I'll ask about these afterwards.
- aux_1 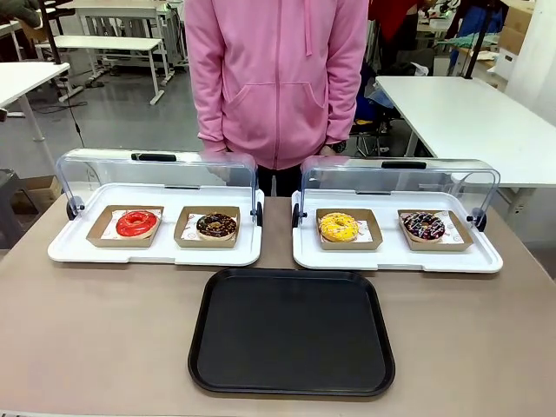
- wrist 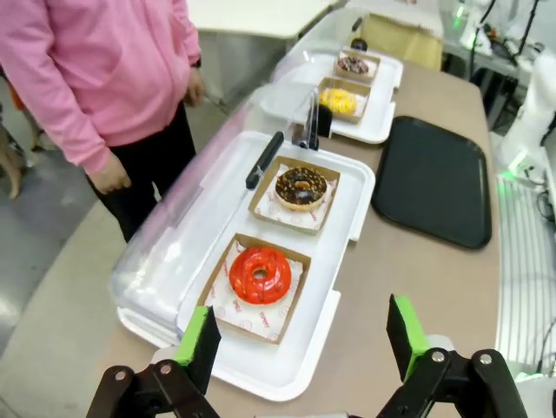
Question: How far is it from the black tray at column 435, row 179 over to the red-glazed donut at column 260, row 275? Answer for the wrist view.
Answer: ~429mm

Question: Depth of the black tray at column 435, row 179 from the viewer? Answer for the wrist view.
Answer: ~623mm

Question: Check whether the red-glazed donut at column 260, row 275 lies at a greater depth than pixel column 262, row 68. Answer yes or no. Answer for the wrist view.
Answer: No

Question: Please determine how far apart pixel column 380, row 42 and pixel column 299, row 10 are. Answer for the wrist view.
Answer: ~520mm

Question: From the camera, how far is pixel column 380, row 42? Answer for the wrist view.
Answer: ~1334mm

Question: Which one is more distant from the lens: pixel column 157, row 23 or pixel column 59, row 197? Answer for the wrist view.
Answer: Pixel column 59, row 197

